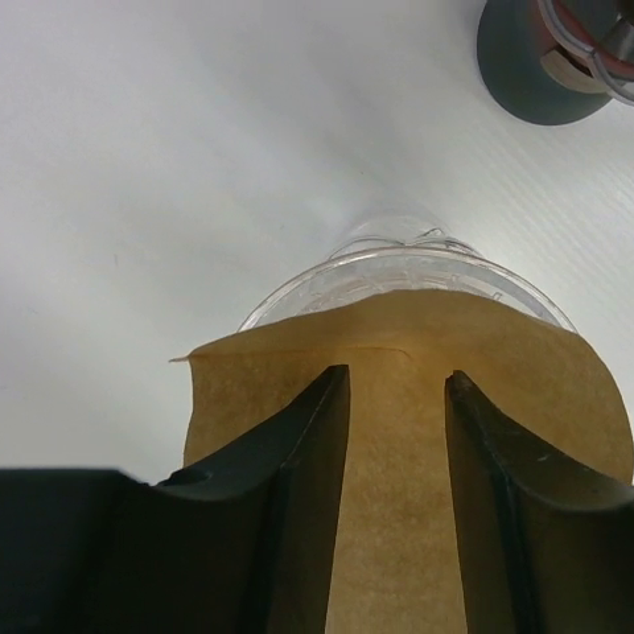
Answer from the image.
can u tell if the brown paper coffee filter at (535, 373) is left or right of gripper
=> Right.
